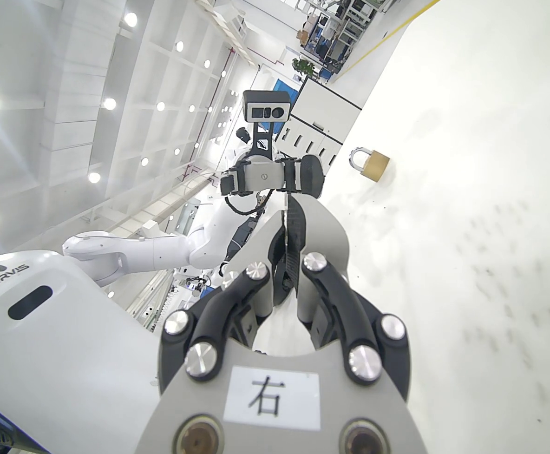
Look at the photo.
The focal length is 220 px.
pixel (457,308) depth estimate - 17 cm
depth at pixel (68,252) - 51 cm
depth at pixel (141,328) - 45 cm
